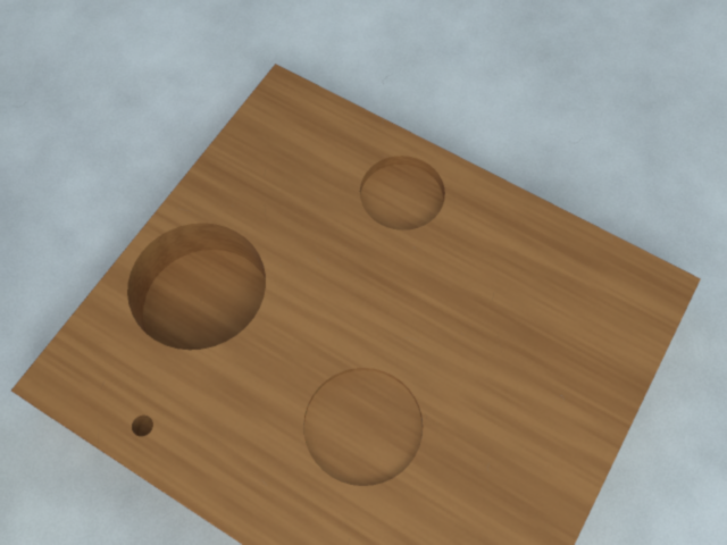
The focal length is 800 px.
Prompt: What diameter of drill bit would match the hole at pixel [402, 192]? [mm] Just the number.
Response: 36

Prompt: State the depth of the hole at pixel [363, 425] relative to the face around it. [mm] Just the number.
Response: 3

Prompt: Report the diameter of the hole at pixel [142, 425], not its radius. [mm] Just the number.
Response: 8

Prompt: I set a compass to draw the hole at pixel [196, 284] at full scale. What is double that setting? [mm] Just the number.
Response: 55

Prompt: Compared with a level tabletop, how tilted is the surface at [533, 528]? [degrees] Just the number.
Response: 0

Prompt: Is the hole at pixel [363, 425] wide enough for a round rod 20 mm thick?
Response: yep

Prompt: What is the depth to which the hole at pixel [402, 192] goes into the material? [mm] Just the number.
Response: 7

